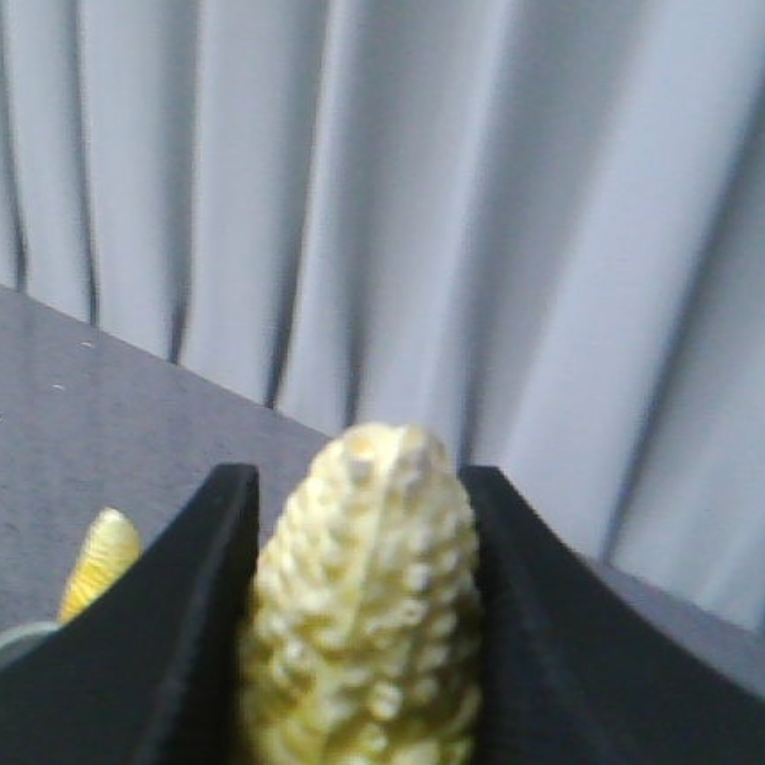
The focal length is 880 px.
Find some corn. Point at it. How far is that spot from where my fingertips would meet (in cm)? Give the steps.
Where the fingertips would meet: pixel (360, 531), depth ~ 12.0 cm
Corn: pixel (357, 639), depth ~ 7.9 cm
Ahead = object depth - fingertip depth = 7.9 - 12.0 = -4.1 cm
Right of the fingertips ~ 0.0 cm
Down from the fingertips ~ -0.1 cm
Distance = sqrt(ahead**2 + right**2 + down**2) = sqrt((-4.1)**2 + 0.0**2 + (-0.1)**2) = 4.1 cm
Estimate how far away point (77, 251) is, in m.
0.951
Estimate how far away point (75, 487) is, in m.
0.749
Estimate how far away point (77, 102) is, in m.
0.862
